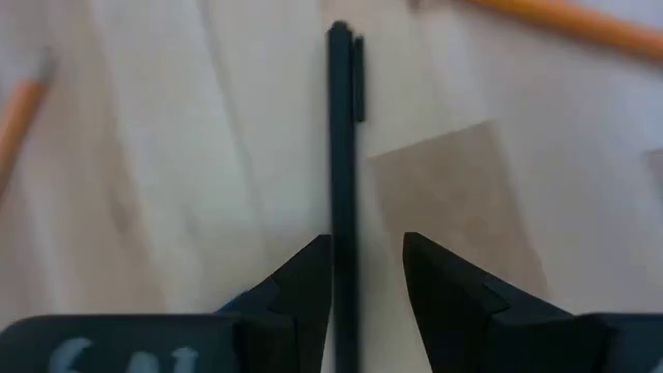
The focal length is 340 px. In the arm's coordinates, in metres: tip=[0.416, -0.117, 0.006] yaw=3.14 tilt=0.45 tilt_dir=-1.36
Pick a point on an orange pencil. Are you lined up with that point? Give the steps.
Orange pencil: pixel (31, 87)
Spot straight below the gripper: (366, 247)
Error right in the picture ≈ -0.125 m
Error up in the picture ≈ 0.059 m
Picture right, in the arm's axes = (cos(yaw), sin(yaw)) = (cos(3.14), sin(3.14)) = (-1.000, 0.002)
Picture up, in the arm's axes = (-sin(yaw), cos(yaw)) = (-0.002, -1.000)
Move = error right · picture right + error up · picture up = -0.125 · (-1.000, 0.002) + 0.059 · (-0.002, -1.000) = (0.125, -0.059) m
Goal = tip + move = (0.416, -0.117) + (0.125, -0.059) = (0.541, -0.176) m
Distance to move = √(0.125² + (-0.059)²) = 0.138 m
Lined up (within 0.02 m)? 0.138 ≥ 0.02, so no
